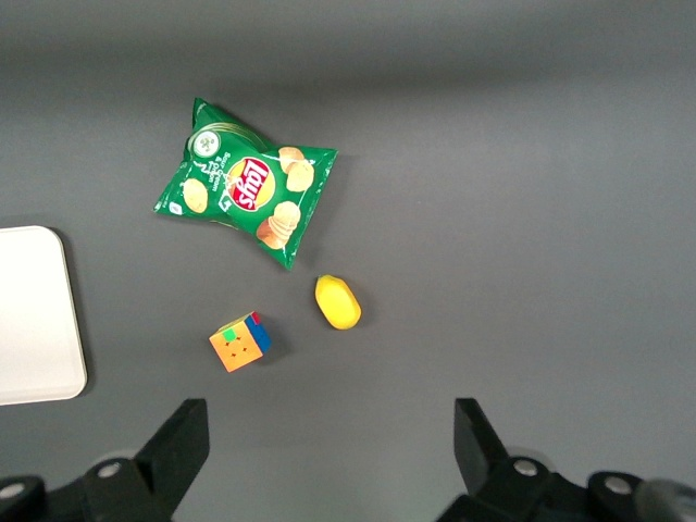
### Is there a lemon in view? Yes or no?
Yes

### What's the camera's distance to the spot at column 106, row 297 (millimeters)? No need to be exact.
594

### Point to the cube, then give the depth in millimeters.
column 240, row 343, 561 millimeters

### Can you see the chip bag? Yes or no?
Yes

